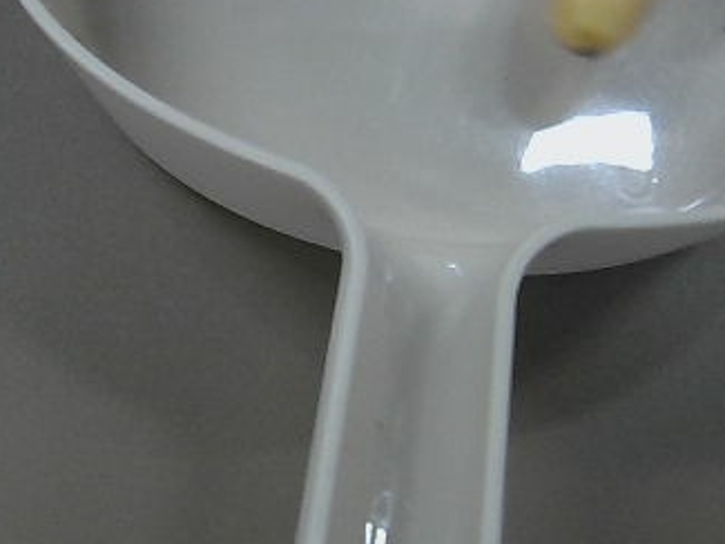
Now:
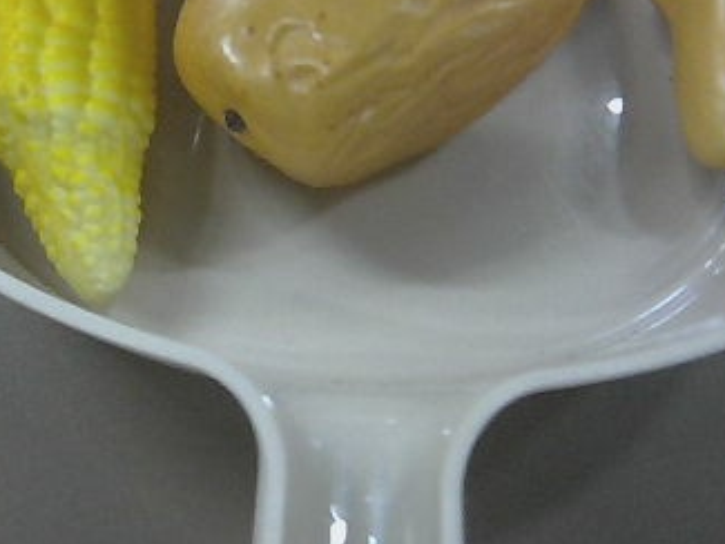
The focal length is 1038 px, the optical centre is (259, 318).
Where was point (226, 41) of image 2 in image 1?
moved
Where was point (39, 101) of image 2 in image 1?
moved
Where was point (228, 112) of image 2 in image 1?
moved
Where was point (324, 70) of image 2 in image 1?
moved
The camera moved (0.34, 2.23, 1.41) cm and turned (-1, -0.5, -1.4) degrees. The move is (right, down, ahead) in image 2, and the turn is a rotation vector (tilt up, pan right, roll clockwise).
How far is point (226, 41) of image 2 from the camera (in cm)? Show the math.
Match in image 1: it moved, so can't triangulate
Estimated depth ≈ 19.9 cm
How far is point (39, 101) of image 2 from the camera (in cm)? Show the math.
Match in image 1: it moved, so can't triangulate
Estimated depth ≈ 19.9 cm
